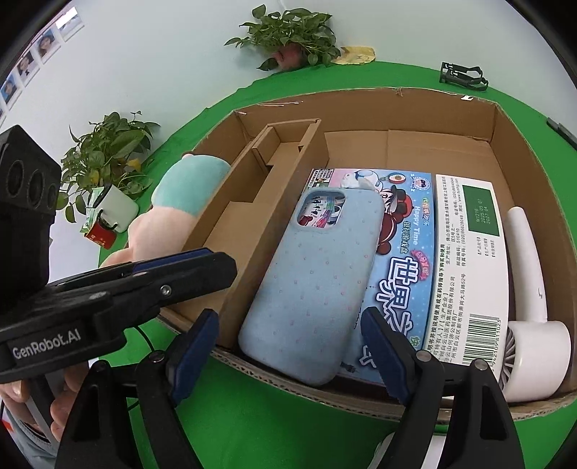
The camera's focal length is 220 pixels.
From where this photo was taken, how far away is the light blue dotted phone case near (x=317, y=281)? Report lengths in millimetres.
Its depth is about 161mm.

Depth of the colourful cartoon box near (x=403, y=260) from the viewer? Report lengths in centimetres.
16.4cm, roughly.

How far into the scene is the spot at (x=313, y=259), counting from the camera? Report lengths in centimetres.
The camera is 17.2cm from the spot at (x=313, y=259).

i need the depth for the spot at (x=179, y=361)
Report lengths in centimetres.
Roughly 6.9cm.

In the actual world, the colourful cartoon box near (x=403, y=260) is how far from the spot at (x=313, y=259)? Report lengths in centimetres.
About 7.4cm apart.

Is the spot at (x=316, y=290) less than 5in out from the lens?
no

